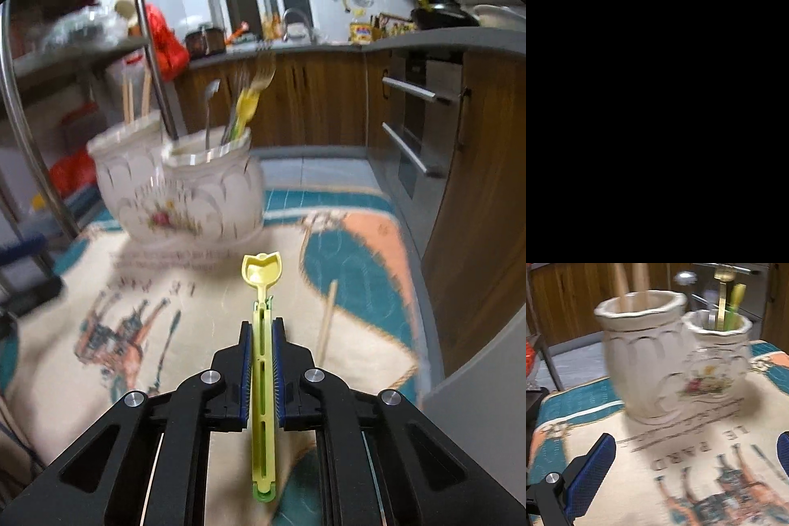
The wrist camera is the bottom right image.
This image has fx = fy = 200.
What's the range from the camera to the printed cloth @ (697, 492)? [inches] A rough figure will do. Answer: Approximately 6 inches.
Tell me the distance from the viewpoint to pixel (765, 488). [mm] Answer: Close to 153 millimeters.
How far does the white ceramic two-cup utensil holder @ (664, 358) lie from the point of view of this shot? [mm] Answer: 173 millimeters, roughly.
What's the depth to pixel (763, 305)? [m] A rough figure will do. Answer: Its depth is about 0.61 meters.
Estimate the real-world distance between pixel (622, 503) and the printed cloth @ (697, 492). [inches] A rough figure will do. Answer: About 3 inches.
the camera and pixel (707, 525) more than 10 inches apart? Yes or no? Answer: no
